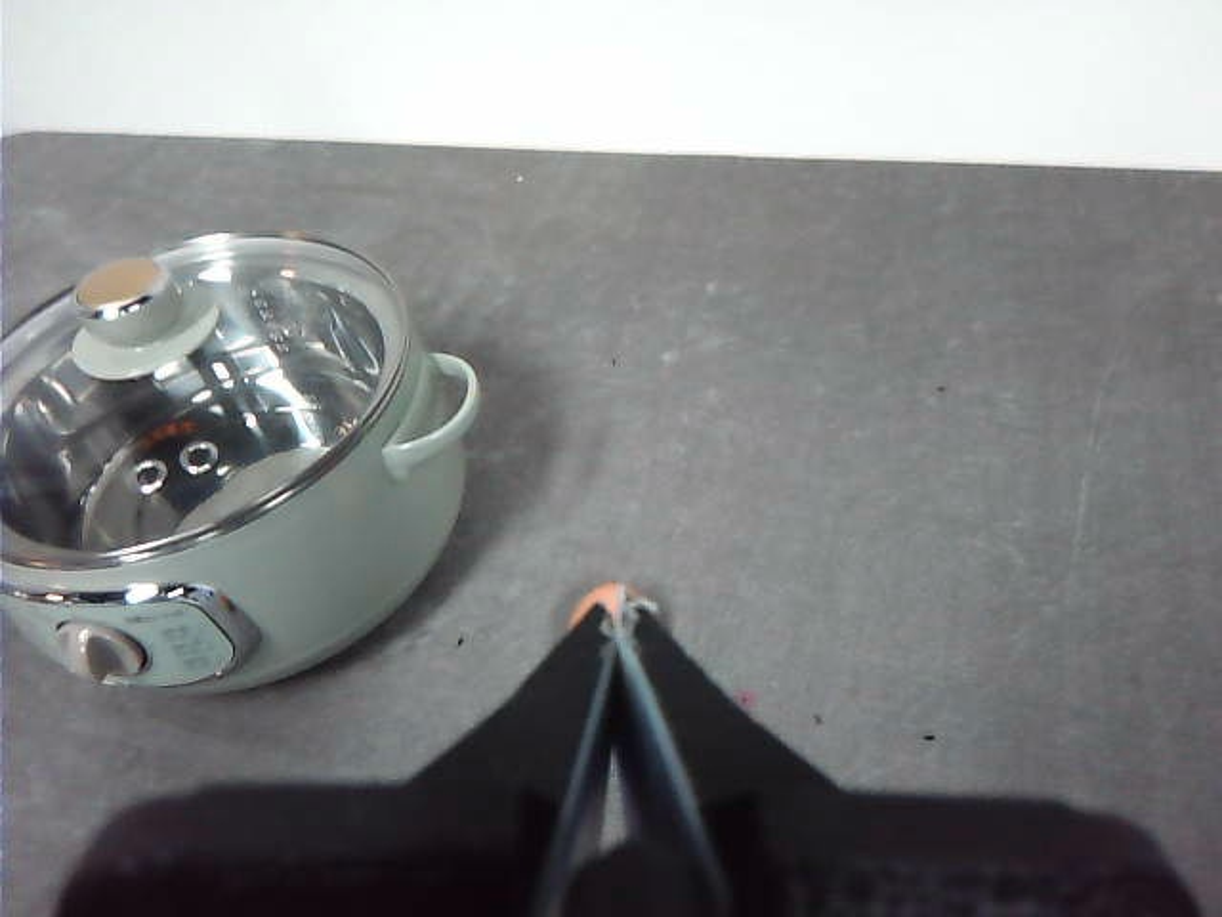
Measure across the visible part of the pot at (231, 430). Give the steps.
Actual size: about 24.8 cm
Opposite edges: (239, 235), (239, 686)
Size in the image = 686 - 235 = 451 px
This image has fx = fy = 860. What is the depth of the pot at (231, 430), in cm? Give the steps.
Distance = focal length * actual size / size in the image = 860 * 24.8 / 451 = 47.3 cm
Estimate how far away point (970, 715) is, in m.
0.416
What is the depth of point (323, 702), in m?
0.457
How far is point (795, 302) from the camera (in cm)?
62.9
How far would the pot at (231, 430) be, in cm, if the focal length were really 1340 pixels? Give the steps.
Distance = focal length * actual size / size in the image = 1340 * 24.8 / 451 = 73.7 cm
